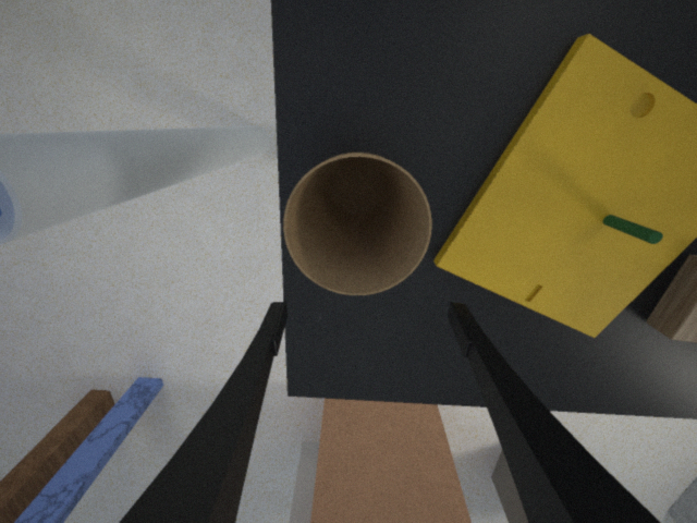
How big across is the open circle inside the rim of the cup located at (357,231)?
2.8 in.
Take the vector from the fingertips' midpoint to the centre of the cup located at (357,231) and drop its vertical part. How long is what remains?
1.1 in.
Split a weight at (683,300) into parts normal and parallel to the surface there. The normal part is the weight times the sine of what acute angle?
0°.
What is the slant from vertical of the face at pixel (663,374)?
90°.
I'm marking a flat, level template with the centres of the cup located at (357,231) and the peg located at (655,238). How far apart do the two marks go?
8.3 in.
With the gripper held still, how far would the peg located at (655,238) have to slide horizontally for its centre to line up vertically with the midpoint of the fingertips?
8.1 in.
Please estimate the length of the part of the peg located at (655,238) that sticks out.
1.7 in.
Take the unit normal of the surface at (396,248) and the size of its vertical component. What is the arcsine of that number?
5°.
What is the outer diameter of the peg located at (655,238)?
0.4 in.
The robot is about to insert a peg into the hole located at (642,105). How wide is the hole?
0.6 in.
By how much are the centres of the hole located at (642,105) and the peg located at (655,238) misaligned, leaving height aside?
3.4 in.
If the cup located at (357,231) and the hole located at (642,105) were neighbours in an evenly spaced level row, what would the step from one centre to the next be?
8.4 in.
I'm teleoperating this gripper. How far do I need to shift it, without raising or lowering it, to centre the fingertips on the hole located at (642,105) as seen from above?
8.6 in.
